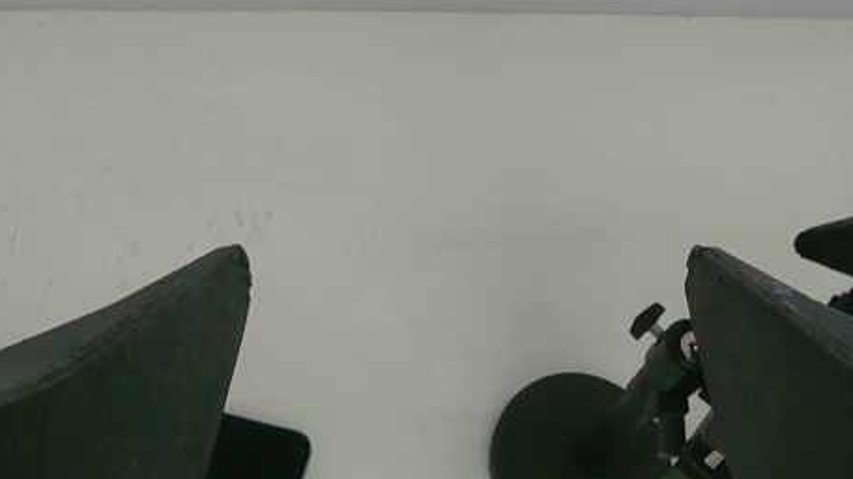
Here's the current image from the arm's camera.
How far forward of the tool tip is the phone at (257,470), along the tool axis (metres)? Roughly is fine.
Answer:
0.05 metres.
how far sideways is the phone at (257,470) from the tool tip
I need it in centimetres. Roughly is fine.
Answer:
Should be 12 centimetres to the left.
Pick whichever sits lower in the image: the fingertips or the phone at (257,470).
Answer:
The phone at (257,470) is lower in the image.
